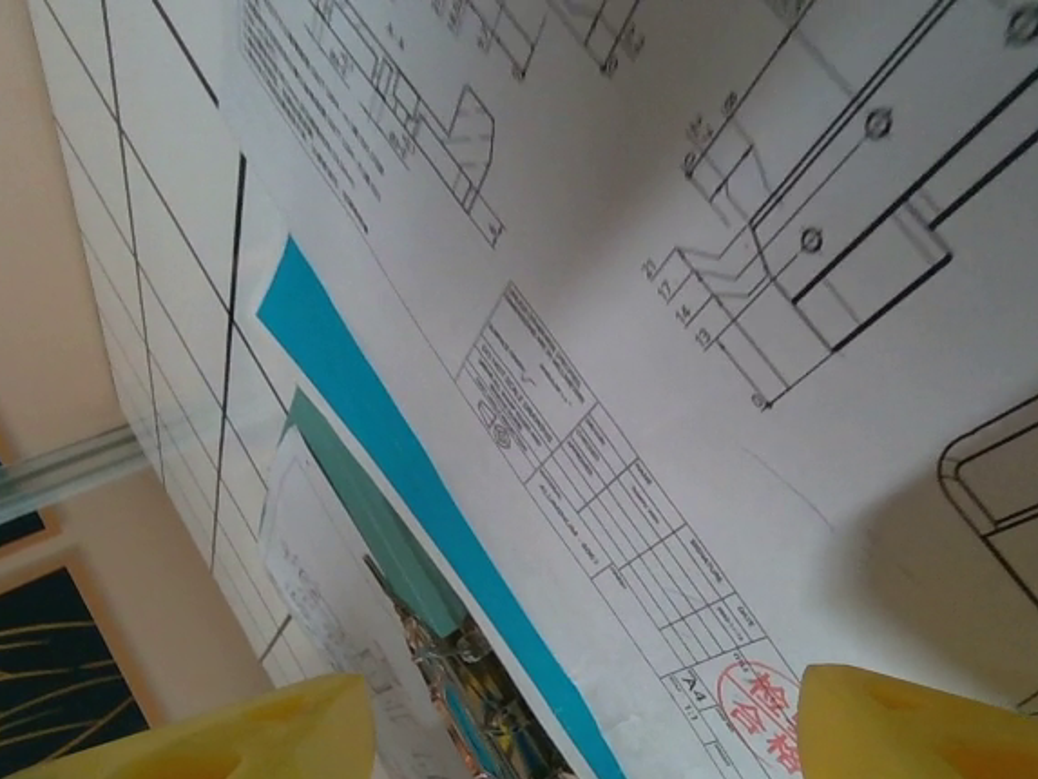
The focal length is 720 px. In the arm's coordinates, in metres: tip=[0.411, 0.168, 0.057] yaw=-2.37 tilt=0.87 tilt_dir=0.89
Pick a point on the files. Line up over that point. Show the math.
Files: pixel (714, 363)
Where the gripper would land: (765, 570)
Gap right in the picture ≈ -0.013 m
Gap up in the picture ≈ 0.032 m
Picture right, in the arm's axes = (cos(yaw), sin(yaw)) = (cos(-2.37), sin(-2.37)) = (-0.717, -0.697)
Picture up, in the arm's axes = (-sin(yaw), cos(yaw)) = (0.697, -0.717)
Move = gap right * picture right + gap up * picture up = -0.013 * (-0.717, -0.697) + 0.032 * (0.697, -0.717) = (0.032, -0.014) m
Goal = tip + move = (0.411, 0.168) + (0.032, -0.014) = (0.443, 0.154) m
Length of the move = sqrt(0.032^2 + (-0.014)^2) = 0.035 m
Lined up to begin with (within 0.02 m)? 0.035 >= 0.02, so no
